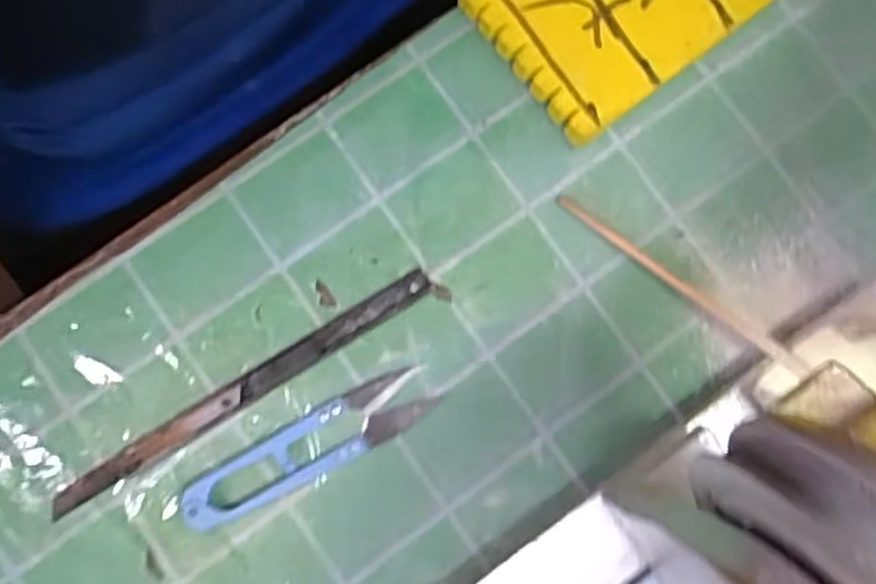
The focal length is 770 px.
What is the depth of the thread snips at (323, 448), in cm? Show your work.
Edge pixels: (177, 512), (418, 373)
Actual size ≈ 10.6 cm
Size in pixels = √((418 - 177)² + (512 - 373)²) = 278 px
Distance from the camera = focal length × actual size / size in pixels = 770 × 10.6 / 278 = 29.4 cm
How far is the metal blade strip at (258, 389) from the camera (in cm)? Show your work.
Edge pixels: (51, 511), (428, 276)
Actual size ≈ 17.1 cm
Size in pixels = √((428 - 51)² + (511 - 276)²) = 444 px
Distance from the camera = focal length × actual size / size in pixels = 770 × 17.1 / 444 = 29.7 cm
